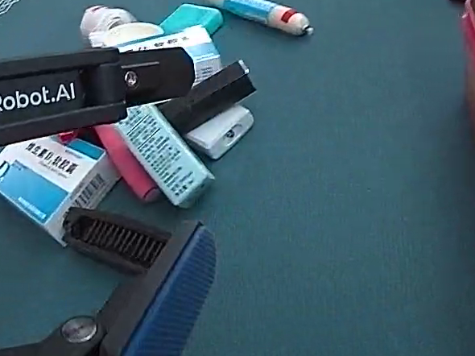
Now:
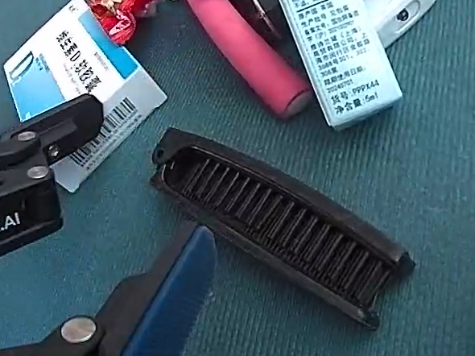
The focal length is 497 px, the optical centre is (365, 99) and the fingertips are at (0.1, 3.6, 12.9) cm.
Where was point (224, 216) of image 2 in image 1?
[131, 258]
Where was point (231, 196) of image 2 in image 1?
[130, 245]
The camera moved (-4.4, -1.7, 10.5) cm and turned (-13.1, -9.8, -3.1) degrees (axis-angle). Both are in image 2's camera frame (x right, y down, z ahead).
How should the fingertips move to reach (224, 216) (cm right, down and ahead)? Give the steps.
Match in image 1: (131, 258)
Lens distortion: too large to triangulate
Depth: about 15.3 cm
Right of the camera: about -4.6 cm
Down from the camera: about 3.8 cm
Offset = (right, down, depth) - fingertips = (-4.6, 3.8, 15.3) - (0.1, 3.6, 12.9) = (-4.7, 0.2, 2.4) cm
Is that point where the fingertips would close? no
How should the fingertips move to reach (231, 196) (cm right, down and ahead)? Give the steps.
Match in image 1: (130, 245)
Lens distortion: too large to triangulate
Depth: about 15.6 cm
Right of the camera: about -4.4 cm
Down from the camera: about 3.2 cm
Offset = (right, down, depth) - fingertips = (-4.4, 3.2, 15.6) - (0.1, 3.6, 12.9) = (-4.5, -0.4, 2.7) cm
Is that point where the fingertips would close? no
